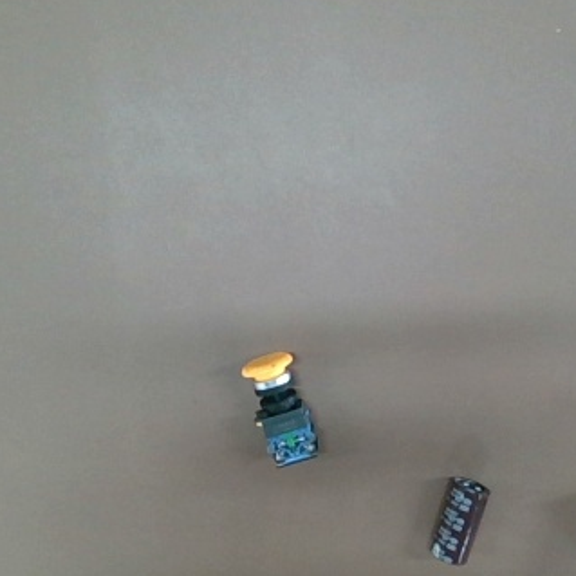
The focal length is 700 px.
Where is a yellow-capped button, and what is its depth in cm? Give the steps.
Position in the image: (271, 365)
Edges: (245, 375), (293, 359)
Size in pixels = √((293 − 245)² + (375 − 359)²) = 51 px
True size ≈ 3.7 cm
Depth = focal length × true size ÷ size in pixels = 700 × 3.7 ÷ 51 = 50.8 cm
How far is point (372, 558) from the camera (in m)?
0.561
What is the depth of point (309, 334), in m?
0.528
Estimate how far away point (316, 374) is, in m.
0.533
